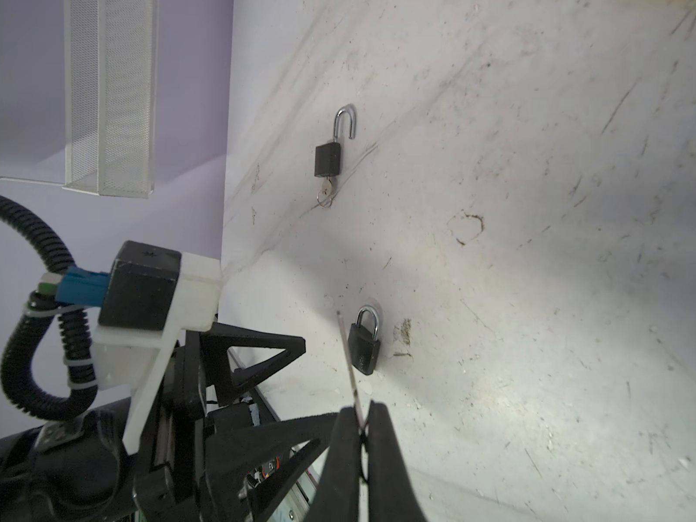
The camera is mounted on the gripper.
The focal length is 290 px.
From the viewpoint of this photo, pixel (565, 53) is 13.5 centimetres away.
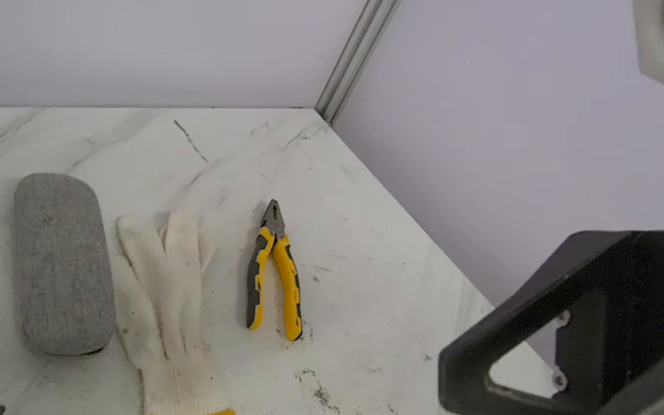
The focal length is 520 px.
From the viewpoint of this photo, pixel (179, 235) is 48.1 centimetres away.
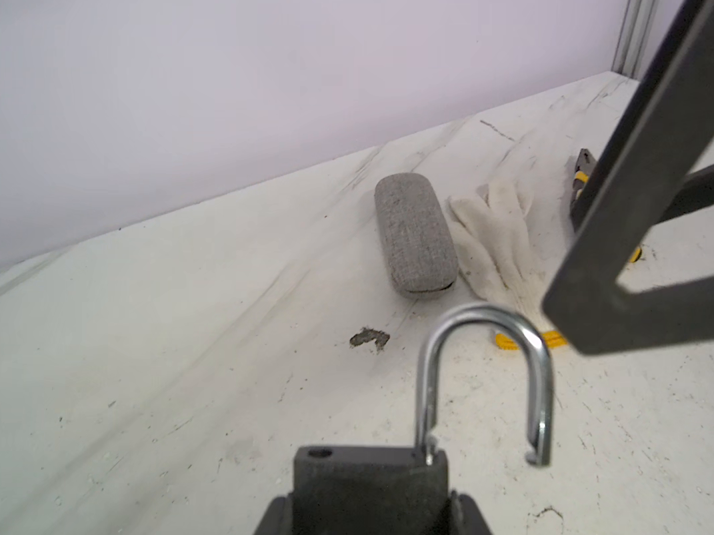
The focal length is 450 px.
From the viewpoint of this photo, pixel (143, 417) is 32.9 centimetres away.
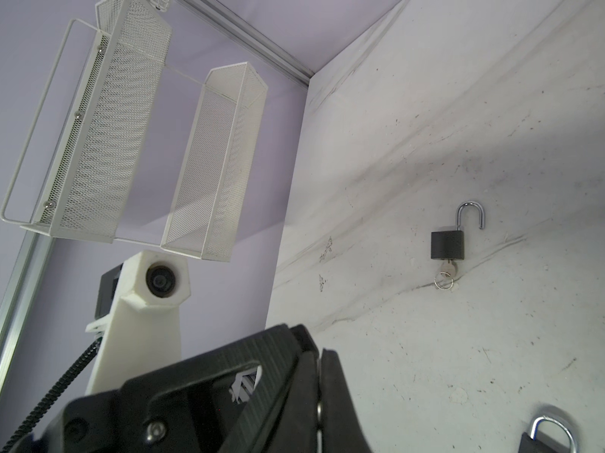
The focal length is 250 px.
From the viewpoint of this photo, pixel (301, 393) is 7.3 centimetres away.
